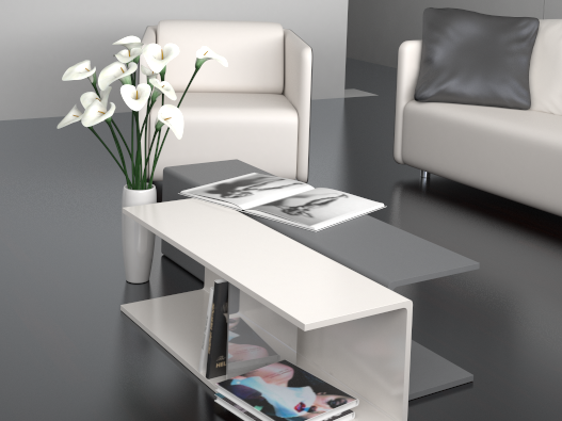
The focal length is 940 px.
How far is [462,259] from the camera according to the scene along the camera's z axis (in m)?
2.49

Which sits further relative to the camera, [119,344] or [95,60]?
[95,60]

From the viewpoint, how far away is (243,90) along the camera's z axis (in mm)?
4615

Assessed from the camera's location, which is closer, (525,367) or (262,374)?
(262,374)

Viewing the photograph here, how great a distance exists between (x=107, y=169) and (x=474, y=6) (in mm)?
4092

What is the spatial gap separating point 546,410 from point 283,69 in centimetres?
258

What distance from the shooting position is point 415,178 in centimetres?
459

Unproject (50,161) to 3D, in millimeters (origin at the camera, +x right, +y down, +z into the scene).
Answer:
(-1136, -242, 4678)

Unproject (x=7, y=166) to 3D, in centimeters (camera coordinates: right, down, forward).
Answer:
(-131, -21, 455)

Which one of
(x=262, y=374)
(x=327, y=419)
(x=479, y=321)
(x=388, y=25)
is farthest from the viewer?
(x=388, y=25)

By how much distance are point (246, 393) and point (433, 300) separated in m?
0.95

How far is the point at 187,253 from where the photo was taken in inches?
98.5

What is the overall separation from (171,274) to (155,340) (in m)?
0.52

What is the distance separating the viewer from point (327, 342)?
8.24 feet

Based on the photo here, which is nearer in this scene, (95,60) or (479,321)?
(479,321)

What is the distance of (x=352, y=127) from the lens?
576 centimetres

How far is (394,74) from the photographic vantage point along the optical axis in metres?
8.13

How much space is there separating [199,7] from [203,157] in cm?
224

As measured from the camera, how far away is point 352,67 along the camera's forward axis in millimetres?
8456

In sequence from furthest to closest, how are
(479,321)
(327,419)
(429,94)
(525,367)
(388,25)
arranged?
1. (388,25)
2. (429,94)
3. (479,321)
4. (525,367)
5. (327,419)

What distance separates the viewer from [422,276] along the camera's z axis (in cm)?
237

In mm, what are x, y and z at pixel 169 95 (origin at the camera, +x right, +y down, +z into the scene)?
(-337, -343, 2816)

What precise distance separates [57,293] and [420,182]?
2043mm
